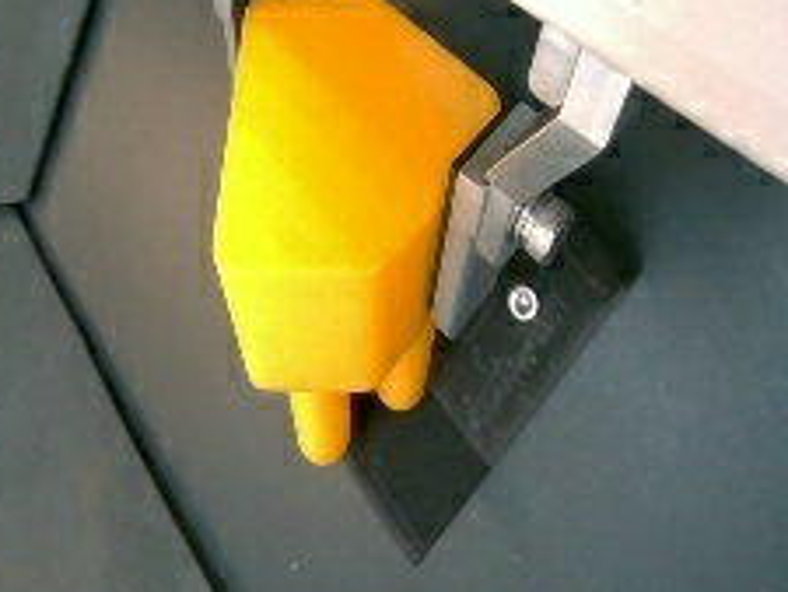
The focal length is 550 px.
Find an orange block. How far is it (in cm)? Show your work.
Position in the image: (348, 127)
Edge pixels: (223, 197), (433, 253)
Size in the image = sqrt((433 - 223)**2 + (253 - 197)**2) = 217 px
True size ~ 4.8 cm
Distance from the camera = focal length * true size / size in the image = 550 * 4.8 / 217 = 12.2 cm
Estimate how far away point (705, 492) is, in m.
0.18
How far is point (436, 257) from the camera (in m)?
0.13
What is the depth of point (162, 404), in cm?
31.3
